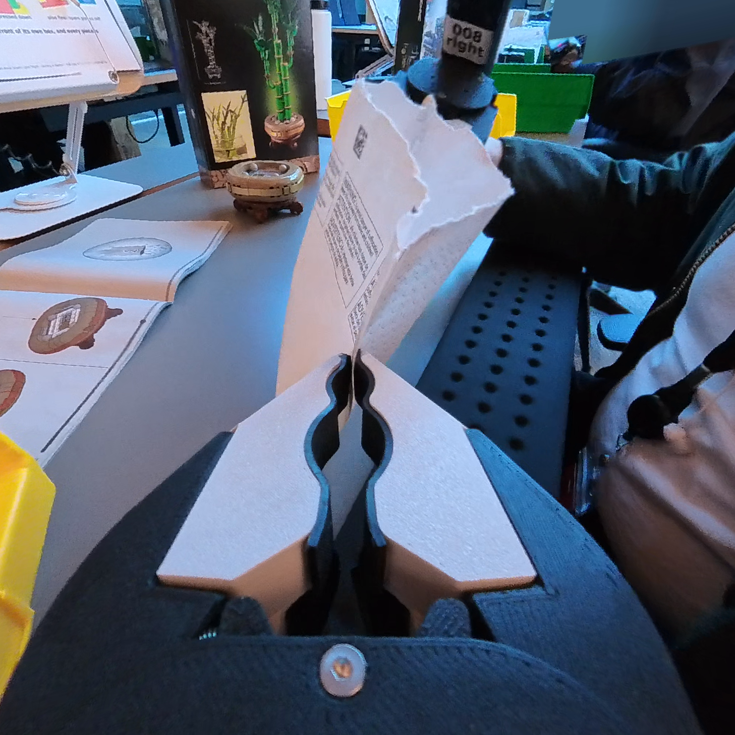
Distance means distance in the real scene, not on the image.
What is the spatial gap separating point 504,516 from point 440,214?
0.281ft

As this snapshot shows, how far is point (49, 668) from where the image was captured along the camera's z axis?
0.050 metres

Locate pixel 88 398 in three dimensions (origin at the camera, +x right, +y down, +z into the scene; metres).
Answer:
(-0.198, 0.023, 0.277)

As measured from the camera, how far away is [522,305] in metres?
0.359

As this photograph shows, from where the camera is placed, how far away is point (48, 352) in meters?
0.311

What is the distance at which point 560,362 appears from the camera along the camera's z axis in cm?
29.9

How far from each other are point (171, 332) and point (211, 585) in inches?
12.72

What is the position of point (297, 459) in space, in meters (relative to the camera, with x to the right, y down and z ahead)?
(-0.015, 0.021, 0.086)

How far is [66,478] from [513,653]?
265mm

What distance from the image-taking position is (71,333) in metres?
0.327

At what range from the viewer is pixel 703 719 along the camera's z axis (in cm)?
18.9

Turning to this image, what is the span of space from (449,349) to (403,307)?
0.585 feet

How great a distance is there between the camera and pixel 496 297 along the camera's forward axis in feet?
1.202

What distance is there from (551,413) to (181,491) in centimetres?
23.8

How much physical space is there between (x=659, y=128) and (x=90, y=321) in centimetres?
123.2

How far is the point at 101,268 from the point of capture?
0.394 metres

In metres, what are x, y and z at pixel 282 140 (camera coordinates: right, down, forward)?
(-0.135, -0.357, 0.654)

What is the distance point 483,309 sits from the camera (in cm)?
35.1
